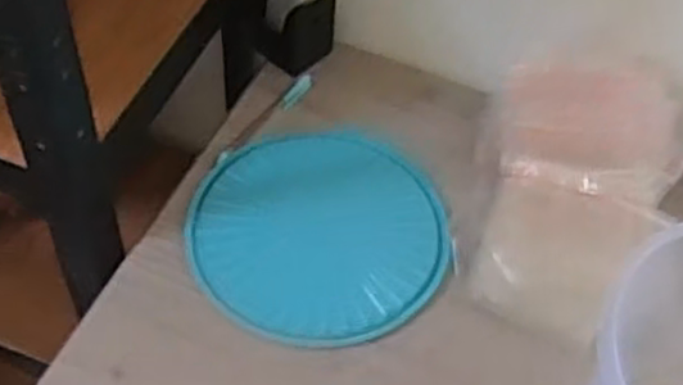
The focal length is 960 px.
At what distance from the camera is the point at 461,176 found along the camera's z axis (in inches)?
32.16

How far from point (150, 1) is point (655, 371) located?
19.67 inches

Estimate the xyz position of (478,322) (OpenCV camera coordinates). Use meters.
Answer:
(0.104, 0.099, 0.731)

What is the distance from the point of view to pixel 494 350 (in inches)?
28.23

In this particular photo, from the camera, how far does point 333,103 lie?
876 mm

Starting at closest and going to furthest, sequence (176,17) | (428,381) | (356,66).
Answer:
(428,381), (176,17), (356,66)

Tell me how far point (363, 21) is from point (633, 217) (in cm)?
30.2

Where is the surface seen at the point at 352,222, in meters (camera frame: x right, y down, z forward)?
(0.009, 0.025, 0.798)

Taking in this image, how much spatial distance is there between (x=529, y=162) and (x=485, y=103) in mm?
104

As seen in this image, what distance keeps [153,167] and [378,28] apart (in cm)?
29.0

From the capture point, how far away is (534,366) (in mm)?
704

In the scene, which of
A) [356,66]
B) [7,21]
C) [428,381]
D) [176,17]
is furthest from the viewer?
[356,66]

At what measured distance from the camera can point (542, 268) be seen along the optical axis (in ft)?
2.418

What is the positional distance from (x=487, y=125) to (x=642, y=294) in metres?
0.199

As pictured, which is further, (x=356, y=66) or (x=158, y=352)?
(x=356, y=66)

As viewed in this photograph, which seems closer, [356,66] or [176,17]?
[176,17]

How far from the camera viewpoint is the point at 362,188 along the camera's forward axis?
0.819m

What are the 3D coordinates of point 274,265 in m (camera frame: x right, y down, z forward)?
(-0.054, 0.058, 0.768)

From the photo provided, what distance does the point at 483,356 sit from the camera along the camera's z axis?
71.7cm

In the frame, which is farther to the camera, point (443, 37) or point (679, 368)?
point (443, 37)

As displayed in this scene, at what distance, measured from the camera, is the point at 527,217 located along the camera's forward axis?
75.5cm

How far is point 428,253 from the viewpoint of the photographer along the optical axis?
0.779m

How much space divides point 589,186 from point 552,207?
3.5 centimetres
